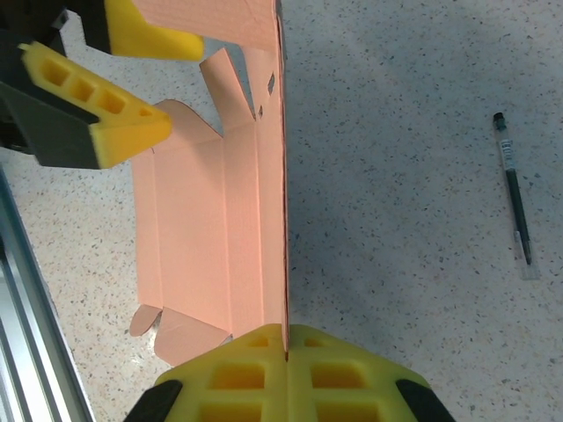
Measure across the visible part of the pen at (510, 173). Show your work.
True size: about 13.0 cm
Opposite edges: (498, 112), (530, 264)
Size in the image = sqrt((530 - 498)^2 + (264 - 112)^2) = 155 px
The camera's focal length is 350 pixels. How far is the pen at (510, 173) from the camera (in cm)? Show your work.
Distance from the camera = focal length * true size / size in the image = 350 * 13.0 / 155 = 29.4 cm
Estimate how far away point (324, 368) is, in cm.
7.2
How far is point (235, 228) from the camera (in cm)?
23.5
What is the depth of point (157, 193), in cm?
29.6
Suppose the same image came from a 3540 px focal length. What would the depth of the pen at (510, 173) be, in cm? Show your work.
Distance from the camera = focal length * true size / size in the image = 3540 * 13.0 / 155 = 296.9 cm
